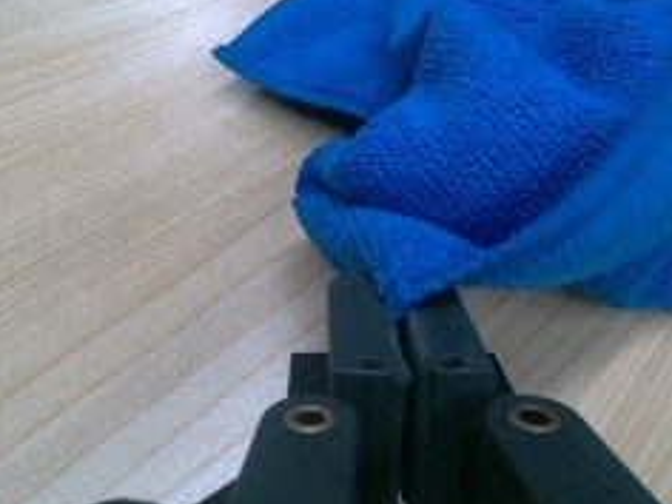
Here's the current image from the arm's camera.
How far into the scene is pixel (647, 405), counting from the camera? Roughly is fine. Don't use digits.
One hundred forty millimetres.

Pixel (382, 482) — depth? Roughly is fine. Don't use digits.
Seventy-seven millimetres.

Which has the larger depth value, pixel (476, 422) or pixel (175, 454)?
Pixel (175, 454).

Compute the depth of pixel (562, 69) in camera coordinates. Roughly is fine. Don't use digits.
One hundred thirty-seven millimetres.

Quick one: depth of pixel (365, 61)? Roughly is fine. Don't use digits.
One hundred seventy-three millimetres.

What's the camera depth reading for pixel (431, 385)? Roughly is fine. Don't use digits.
Seventy-seven millimetres.

